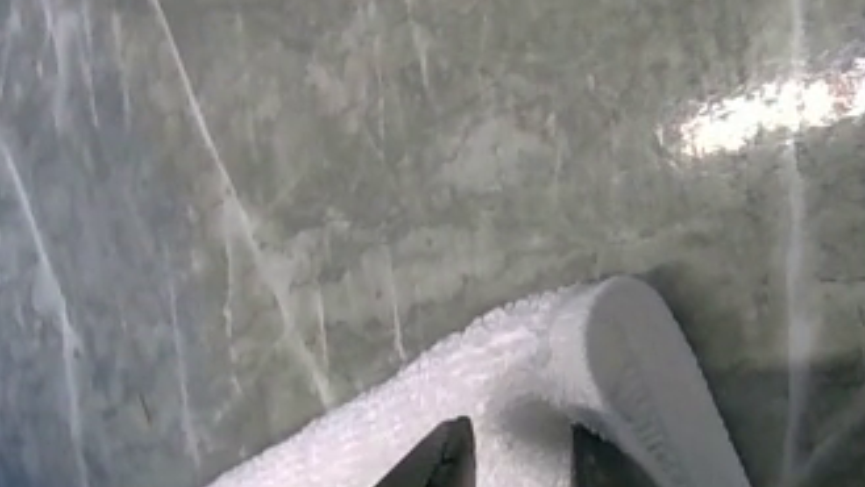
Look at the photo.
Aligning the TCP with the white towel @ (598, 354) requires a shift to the right.
